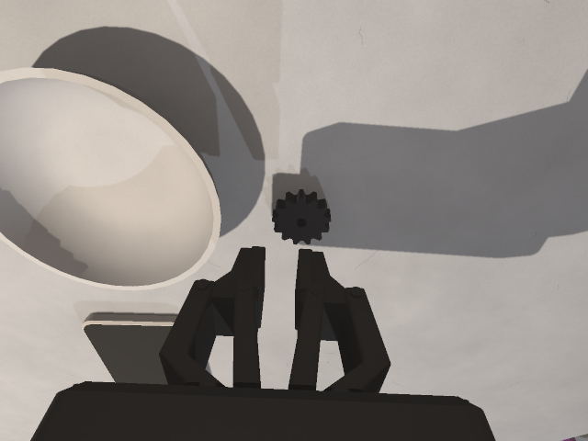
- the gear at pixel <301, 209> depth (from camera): 162 mm
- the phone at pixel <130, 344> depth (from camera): 233 mm
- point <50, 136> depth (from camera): 146 mm
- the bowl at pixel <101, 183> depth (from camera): 161 mm
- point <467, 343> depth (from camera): 235 mm
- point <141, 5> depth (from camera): 121 mm
